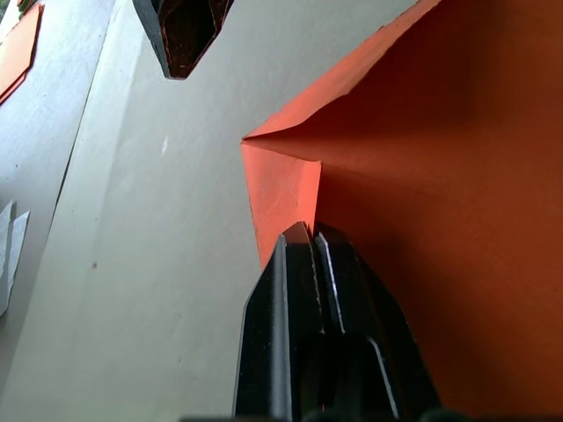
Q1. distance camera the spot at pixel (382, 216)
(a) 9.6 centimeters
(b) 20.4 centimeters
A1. a

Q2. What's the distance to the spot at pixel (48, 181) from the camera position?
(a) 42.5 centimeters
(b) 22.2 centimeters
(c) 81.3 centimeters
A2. b

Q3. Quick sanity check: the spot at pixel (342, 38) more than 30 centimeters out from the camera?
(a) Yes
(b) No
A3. b

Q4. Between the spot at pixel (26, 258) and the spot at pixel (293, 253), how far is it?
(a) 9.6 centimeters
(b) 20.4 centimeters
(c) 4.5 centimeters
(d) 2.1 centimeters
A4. b

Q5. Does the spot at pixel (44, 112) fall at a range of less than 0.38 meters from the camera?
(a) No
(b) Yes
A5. b

